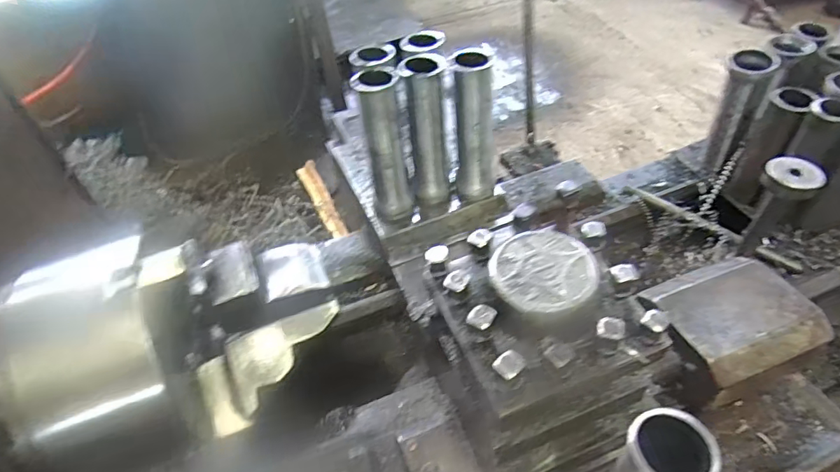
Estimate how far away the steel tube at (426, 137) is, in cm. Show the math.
Edge pixels: (420, 54), (428, 219)
Actual size ≈ 21.2 cm
Apparent size = √((428 − 420)² + (219 − 54)²) = 165 px
Focal length ≈ 500 px
Distance = focal length × actual size / apparent size = 500 × 21.2 / 165 = 64.2 cm
